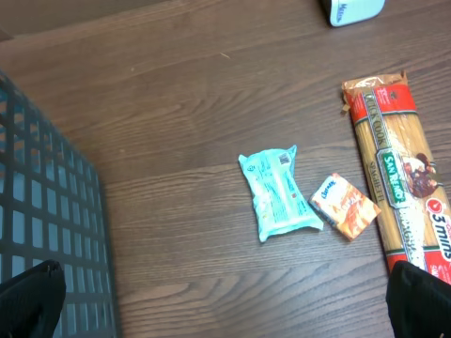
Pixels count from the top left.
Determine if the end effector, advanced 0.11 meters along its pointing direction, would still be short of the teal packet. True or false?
true
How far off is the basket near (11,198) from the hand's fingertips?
0.218 meters
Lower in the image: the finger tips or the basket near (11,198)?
the finger tips
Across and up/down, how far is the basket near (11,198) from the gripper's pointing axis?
left by 0.164 meters, down by 0.053 meters
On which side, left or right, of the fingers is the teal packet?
right
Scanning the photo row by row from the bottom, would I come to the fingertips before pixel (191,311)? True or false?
false
